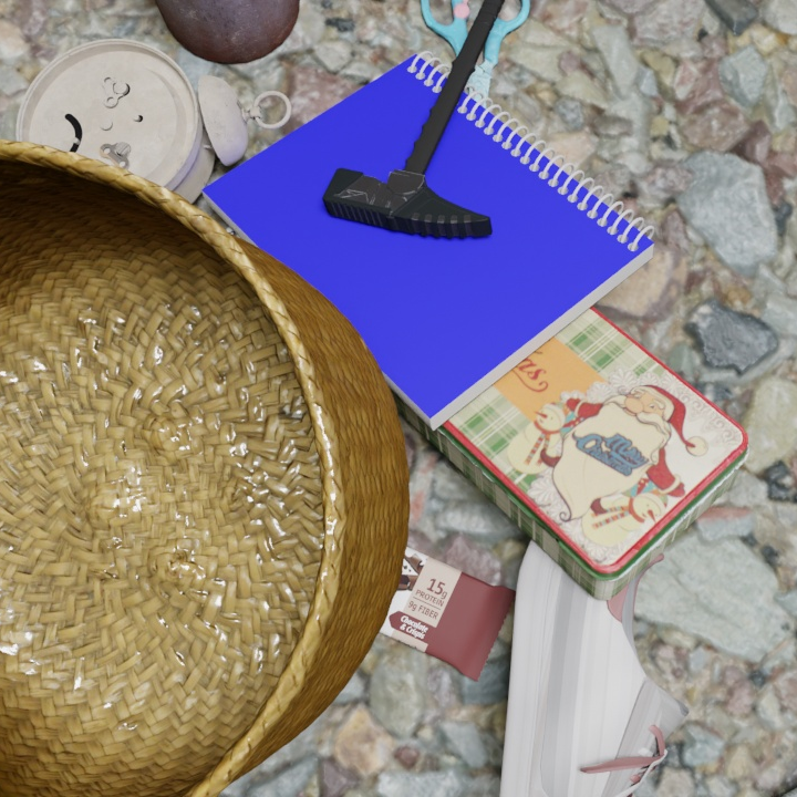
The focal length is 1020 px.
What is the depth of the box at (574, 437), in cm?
55.8
